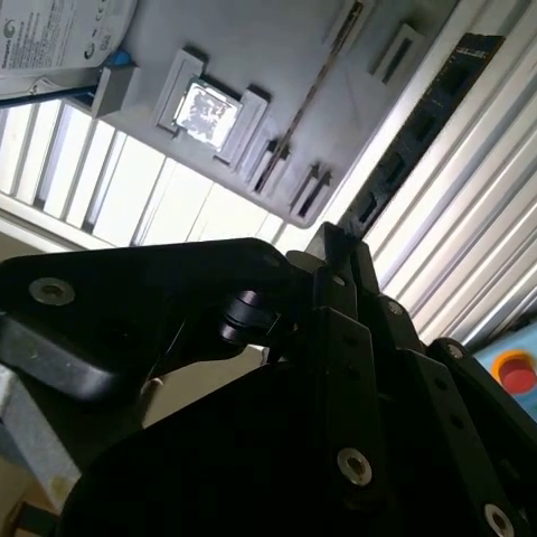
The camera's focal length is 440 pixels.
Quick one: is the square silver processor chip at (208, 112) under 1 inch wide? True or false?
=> false
